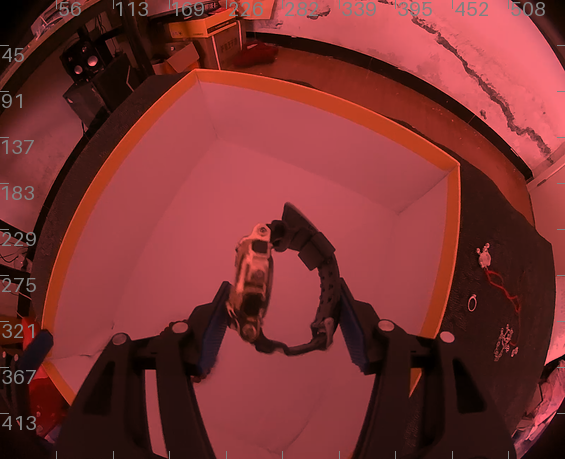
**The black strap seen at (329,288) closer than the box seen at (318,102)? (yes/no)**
yes

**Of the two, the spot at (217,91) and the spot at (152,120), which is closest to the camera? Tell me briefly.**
The spot at (152,120) is in front.

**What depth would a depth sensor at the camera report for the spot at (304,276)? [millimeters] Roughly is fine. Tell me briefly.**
The spot at (304,276) sits about 197 mm away.

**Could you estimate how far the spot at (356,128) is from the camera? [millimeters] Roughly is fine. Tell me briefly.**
Roughly 147 mm from the viewpoint.

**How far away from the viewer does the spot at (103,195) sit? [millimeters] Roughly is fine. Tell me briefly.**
It's 122 mm away.

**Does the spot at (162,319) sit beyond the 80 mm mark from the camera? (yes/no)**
yes

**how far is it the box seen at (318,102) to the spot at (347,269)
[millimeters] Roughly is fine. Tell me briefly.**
~150 mm

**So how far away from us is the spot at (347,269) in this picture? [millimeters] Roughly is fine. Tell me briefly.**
The camera is 200 mm from the spot at (347,269).

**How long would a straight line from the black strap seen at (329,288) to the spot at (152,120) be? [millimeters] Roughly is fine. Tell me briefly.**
I get 179 mm.

